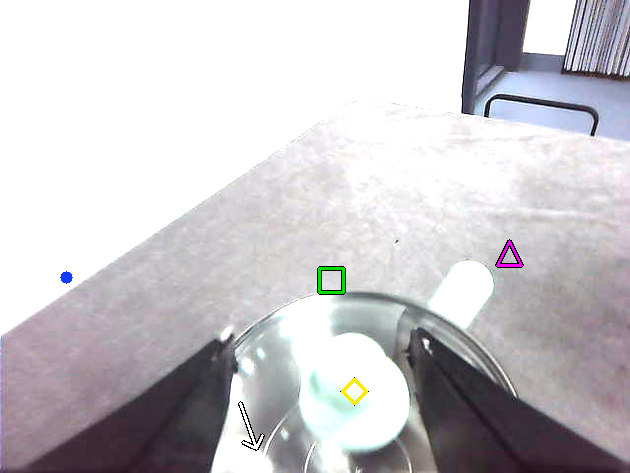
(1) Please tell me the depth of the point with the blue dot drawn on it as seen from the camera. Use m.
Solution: 0.521 metres
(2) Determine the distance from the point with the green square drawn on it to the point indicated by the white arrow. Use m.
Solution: 0.270 metres
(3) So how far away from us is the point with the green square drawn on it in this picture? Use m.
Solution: 0.500 metres
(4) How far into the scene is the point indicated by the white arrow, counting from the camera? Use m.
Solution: 0.243 metres
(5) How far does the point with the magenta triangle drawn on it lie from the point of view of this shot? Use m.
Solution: 0.511 metres
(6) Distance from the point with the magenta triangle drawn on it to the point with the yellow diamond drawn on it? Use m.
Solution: 0.382 metres
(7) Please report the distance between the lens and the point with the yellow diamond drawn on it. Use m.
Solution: 0.188 metres
